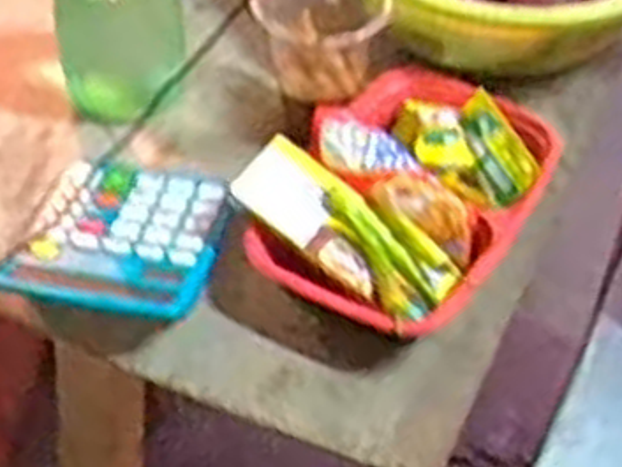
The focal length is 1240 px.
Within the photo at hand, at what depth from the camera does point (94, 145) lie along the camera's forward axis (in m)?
0.873

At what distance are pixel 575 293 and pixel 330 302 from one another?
1144 mm

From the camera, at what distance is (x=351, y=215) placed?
0.776 m

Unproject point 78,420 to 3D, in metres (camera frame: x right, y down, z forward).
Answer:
(-0.181, 0.146, 0.991)

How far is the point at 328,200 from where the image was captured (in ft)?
2.568

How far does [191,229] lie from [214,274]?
0.041m

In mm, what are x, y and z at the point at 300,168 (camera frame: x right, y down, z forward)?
(-7, -42, 798)

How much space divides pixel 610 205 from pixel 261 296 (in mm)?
1045

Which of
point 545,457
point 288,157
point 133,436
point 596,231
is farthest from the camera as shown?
point 596,231

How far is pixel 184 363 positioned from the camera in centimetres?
74.9

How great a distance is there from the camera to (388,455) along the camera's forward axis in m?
0.712

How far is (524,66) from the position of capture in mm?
896

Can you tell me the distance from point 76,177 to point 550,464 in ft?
1.262

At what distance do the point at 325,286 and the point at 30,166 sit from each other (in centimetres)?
23.7

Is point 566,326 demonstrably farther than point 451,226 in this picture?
Yes

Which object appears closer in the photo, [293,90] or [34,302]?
[34,302]

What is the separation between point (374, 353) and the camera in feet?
2.481

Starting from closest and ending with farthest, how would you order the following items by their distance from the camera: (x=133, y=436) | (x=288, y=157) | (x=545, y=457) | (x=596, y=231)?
(x=288, y=157) < (x=545, y=457) < (x=133, y=436) < (x=596, y=231)

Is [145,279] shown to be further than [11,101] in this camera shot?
No

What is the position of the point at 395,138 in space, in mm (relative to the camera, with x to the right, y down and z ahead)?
(56, -63, 816)

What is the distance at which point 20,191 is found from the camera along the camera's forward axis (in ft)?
2.774

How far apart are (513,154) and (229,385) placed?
24.5cm

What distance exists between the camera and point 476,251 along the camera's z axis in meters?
0.777
